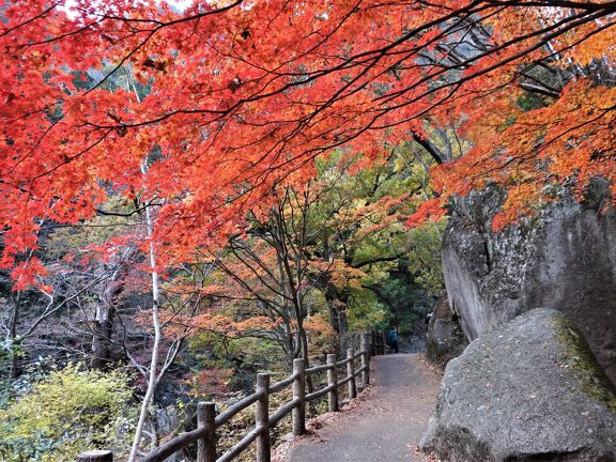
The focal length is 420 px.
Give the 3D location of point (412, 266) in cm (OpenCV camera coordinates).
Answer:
(444, 153, 1790)

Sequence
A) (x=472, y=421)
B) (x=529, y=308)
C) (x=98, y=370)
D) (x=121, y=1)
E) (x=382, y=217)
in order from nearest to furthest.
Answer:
(x=121, y=1) < (x=472, y=421) < (x=529, y=308) < (x=98, y=370) < (x=382, y=217)

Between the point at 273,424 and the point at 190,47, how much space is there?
4.28 meters

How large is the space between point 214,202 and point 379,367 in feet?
36.6

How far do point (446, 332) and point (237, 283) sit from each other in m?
6.96

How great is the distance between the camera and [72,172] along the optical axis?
3.37 metres

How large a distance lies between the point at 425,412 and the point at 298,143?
21.5 feet

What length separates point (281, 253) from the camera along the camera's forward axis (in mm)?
7885

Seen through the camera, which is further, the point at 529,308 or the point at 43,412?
the point at 529,308

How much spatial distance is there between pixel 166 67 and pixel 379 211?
916 cm

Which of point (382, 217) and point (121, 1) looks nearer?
point (121, 1)

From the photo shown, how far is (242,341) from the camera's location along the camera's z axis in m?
12.4

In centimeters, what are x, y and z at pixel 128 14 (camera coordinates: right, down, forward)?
(-120, -144, 277)

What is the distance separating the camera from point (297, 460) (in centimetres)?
514

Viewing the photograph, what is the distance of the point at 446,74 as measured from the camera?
8295 mm

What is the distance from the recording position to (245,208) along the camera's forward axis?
16.8ft

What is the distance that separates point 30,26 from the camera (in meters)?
2.54

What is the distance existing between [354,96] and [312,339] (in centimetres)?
898

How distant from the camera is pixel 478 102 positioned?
6.90m

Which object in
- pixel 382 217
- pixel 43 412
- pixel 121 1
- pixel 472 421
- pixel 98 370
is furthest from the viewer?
pixel 382 217

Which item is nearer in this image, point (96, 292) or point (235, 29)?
point (235, 29)

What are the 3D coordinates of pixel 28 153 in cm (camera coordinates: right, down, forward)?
(-205, -57, 304)

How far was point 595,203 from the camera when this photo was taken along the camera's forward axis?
7632 millimetres
